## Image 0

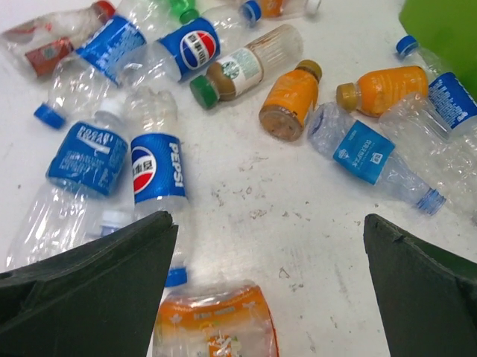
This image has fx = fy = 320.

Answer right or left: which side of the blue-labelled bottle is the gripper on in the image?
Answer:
right
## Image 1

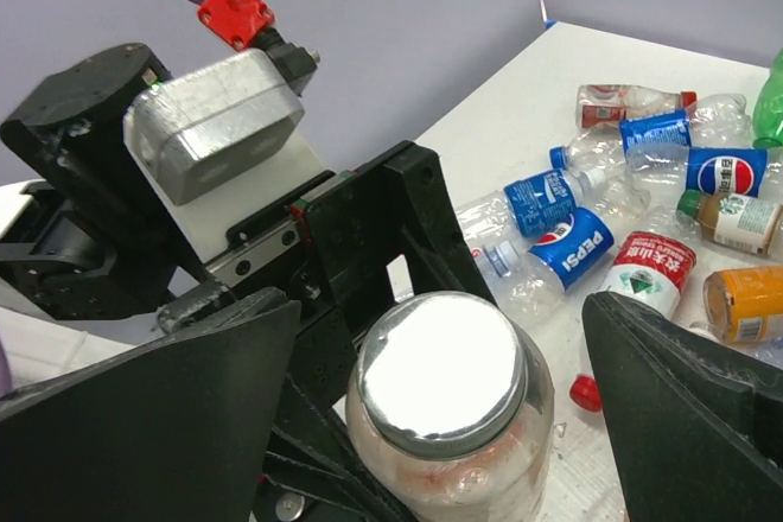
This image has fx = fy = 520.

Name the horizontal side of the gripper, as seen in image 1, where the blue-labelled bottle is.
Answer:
right
